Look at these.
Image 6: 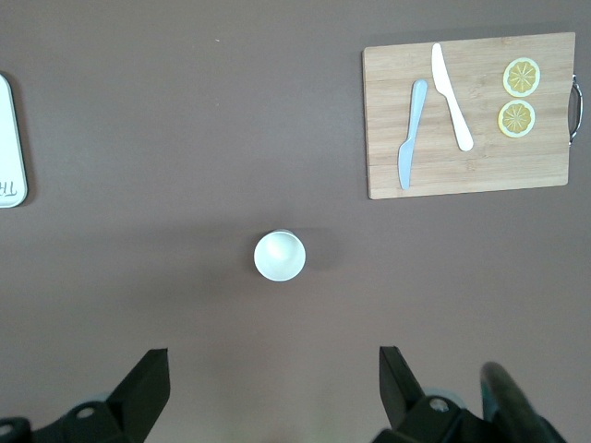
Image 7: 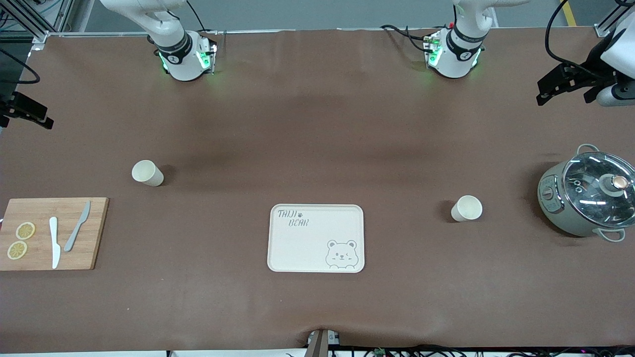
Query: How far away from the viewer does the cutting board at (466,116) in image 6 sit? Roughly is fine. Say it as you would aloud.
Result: five hundred sixty-nine millimetres
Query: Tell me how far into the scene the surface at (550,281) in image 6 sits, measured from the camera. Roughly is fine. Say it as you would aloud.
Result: six hundred twenty-four millimetres
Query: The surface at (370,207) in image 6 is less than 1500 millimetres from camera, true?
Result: yes
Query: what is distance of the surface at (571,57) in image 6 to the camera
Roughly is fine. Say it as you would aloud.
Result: five hundred fifty-seven millimetres
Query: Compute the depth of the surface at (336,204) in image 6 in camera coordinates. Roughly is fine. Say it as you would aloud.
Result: six hundred two millimetres
